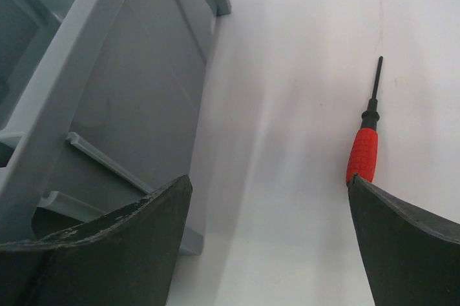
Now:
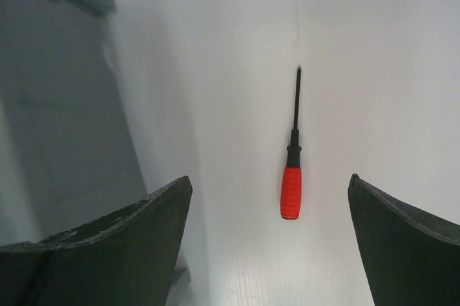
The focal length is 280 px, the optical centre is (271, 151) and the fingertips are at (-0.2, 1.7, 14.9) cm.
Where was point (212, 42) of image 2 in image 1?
[301, 35]
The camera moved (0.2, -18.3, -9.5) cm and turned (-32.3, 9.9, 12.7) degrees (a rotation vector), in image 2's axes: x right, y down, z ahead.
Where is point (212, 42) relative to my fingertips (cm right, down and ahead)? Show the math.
Same point in image 1: (301, 35)
Lens distortion: small
With the camera's turn undone = (301, 35) rotated by (32.3, -9.9, -12.7) degrees = (187, -247)
Parallax in y = -247 - 42 = -289 px
Pixels from centre = -247 - 151 = -398 px
Depth = (focal length * move down - pixels from centre * move ahead) / parallax = (280 * (-18.3) - (-398) * (-9.5)) / (-289) = (-5124 - 3781) / (-289) = -8905 / (-289) = 30.8 cm
Right of the camera ≈ -6.5 cm
Down from the camera ≈ -12.2 cm
From the fingertips = (right, down, depth) - fingertips = (-6.5, -12.2, 30.8) - (-0.2, 1.7, 14.9) = (-6.3, -13.9, 15.9) cm
Between the fingers? no
